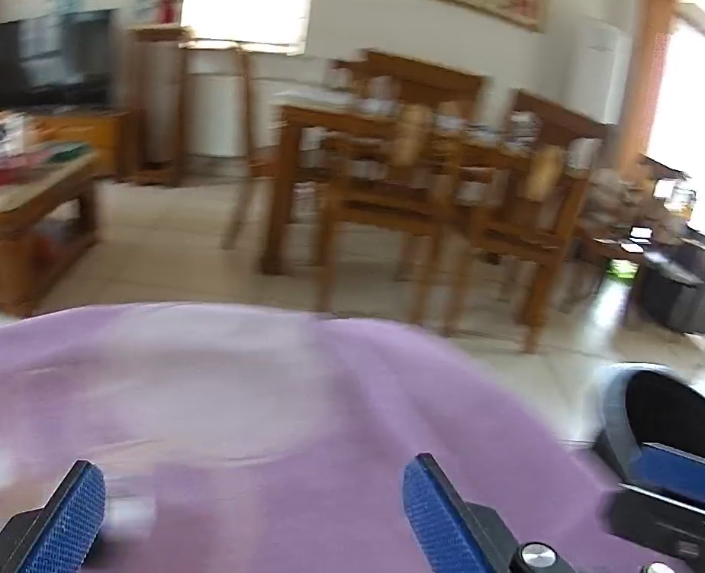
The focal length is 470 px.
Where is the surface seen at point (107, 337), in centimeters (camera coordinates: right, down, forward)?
(-17.4, 3.4, 30.5)

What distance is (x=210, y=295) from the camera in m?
1.85

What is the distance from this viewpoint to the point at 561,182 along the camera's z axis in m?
1.76

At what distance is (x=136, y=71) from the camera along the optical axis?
2.70 m

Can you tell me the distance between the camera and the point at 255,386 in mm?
301

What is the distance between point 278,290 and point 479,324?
926 mm

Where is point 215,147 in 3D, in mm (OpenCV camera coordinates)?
(-958, -1035, 3261)

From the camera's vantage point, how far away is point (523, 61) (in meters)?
3.29

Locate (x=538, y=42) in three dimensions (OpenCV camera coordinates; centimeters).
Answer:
(156.7, -195.4, 322.8)

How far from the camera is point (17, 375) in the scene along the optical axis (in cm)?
25.1

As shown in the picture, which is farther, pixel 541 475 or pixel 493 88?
pixel 493 88

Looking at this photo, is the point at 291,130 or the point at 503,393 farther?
the point at 291,130

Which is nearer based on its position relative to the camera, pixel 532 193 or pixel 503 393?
pixel 503 393

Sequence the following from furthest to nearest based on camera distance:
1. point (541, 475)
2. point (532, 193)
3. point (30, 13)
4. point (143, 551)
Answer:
point (30, 13) → point (532, 193) → point (541, 475) → point (143, 551)

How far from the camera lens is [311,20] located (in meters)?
3.07

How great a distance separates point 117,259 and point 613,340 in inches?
104.09

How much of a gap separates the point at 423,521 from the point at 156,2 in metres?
3.77

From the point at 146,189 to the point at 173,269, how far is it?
119.9 cm

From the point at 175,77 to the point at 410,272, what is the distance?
6.658 ft

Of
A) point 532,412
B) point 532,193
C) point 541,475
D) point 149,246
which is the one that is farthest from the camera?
point 149,246

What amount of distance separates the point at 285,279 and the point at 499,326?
102.0cm

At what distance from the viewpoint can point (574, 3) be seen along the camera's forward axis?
3068 mm

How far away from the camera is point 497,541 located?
0.250 feet
